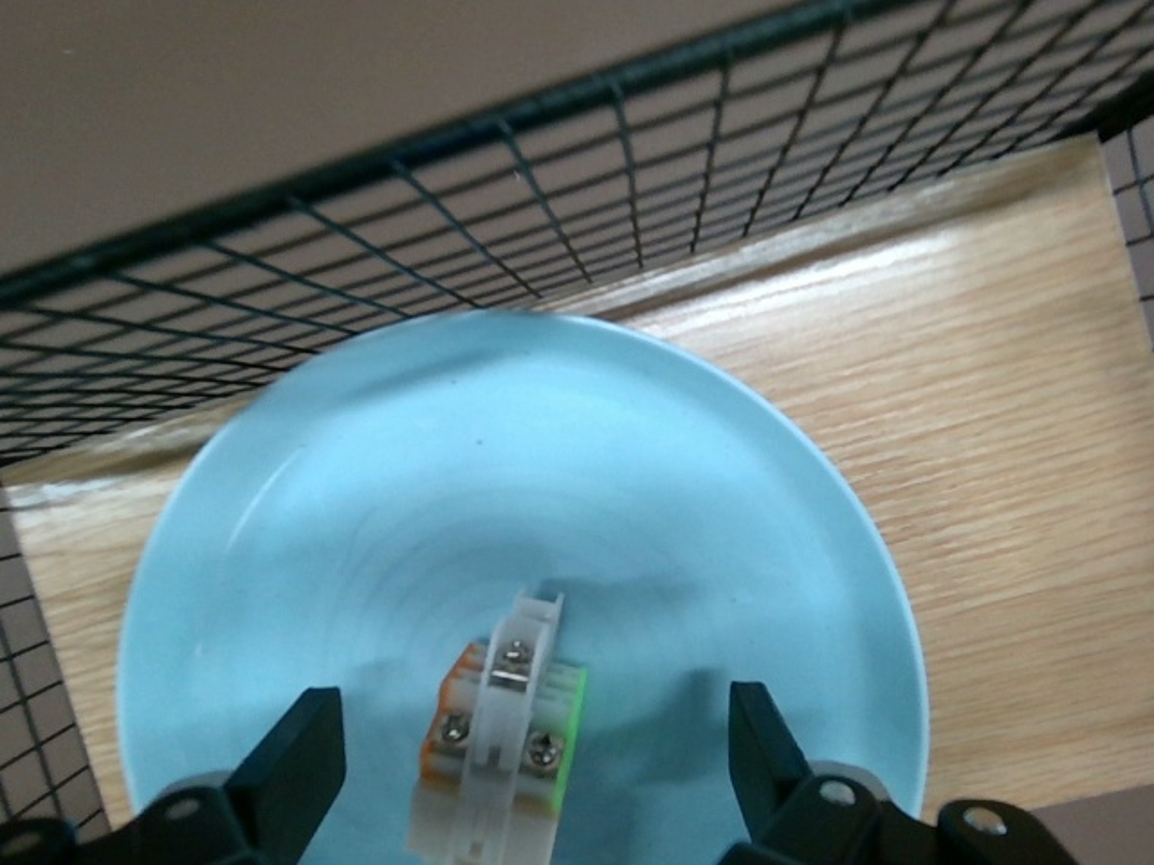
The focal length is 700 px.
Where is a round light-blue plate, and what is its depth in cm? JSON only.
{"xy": [543, 489], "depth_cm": 18.1}
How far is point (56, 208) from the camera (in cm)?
35.2
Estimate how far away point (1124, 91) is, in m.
0.169
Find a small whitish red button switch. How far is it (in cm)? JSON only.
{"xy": [502, 730], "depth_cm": 14.8}
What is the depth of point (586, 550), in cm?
18.3
